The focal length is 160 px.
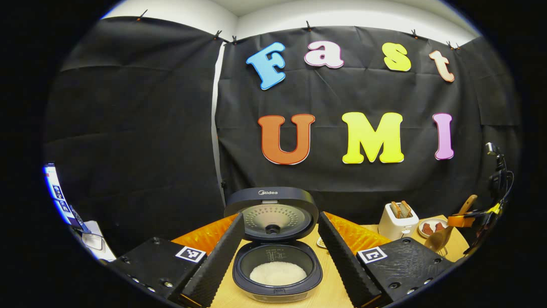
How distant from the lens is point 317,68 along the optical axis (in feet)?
2.523

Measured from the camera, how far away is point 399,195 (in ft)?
2.047

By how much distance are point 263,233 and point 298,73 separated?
0.896m

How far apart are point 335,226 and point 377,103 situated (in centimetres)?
81.5

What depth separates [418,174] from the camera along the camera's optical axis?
0.570 meters

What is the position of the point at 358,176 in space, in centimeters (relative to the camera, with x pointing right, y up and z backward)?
(42.4, -13.4, -72.5)

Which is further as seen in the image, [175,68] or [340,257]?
[175,68]

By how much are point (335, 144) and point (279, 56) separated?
2.281 feet

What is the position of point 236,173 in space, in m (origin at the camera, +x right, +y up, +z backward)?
(-0.228, -0.140, -0.970)

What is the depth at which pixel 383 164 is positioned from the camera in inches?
26.31

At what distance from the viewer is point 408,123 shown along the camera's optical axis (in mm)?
594

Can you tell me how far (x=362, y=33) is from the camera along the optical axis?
2.010ft

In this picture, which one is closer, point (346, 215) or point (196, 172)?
point (346, 215)

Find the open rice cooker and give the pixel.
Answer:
[277, 270]

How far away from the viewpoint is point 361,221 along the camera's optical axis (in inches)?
28.04

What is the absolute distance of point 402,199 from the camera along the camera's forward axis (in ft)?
2.014

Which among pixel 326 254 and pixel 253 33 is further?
pixel 253 33

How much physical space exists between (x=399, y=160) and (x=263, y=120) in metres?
0.787
